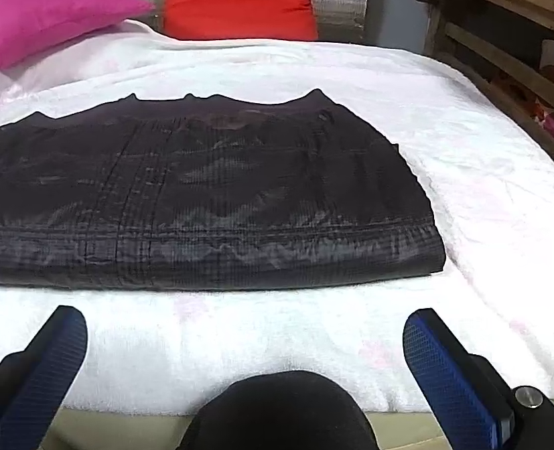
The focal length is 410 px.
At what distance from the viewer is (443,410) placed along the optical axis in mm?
92

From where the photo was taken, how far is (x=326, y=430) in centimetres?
21.6

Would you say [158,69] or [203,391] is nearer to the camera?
[203,391]

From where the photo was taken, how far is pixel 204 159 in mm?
378

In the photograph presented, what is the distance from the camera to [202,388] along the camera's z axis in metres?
0.282

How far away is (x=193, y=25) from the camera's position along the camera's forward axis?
929 mm

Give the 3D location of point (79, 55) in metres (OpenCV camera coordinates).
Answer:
(-0.395, -0.339, 0.715)

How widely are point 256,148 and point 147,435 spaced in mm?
277

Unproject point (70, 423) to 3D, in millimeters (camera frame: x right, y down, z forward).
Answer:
(-161, 164, 275)

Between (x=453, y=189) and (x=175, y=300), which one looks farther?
(x=453, y=189)

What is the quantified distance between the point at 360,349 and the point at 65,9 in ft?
2.476

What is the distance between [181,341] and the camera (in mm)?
300

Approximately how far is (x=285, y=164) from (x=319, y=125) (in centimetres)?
10.2

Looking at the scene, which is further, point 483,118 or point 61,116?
point 483,118

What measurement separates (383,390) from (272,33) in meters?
0.903

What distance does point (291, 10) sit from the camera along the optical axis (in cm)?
96.7

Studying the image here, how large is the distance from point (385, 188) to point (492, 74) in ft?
3.214

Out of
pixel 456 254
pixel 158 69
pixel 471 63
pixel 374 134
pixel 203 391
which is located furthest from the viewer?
pixel 471 63

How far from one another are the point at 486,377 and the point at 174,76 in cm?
72.4

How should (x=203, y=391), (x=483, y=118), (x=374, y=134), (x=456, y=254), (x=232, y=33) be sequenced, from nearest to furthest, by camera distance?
(x=203, y=391)
(x=456, y=254)
(x=374, y=134)
(x=483, y=118)
(x=232, y=33)

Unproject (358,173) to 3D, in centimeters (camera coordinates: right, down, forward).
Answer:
(7.6, -4.7, 37.6)

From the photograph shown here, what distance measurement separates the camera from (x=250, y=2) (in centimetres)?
94.7

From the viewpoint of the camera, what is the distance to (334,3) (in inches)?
44.14
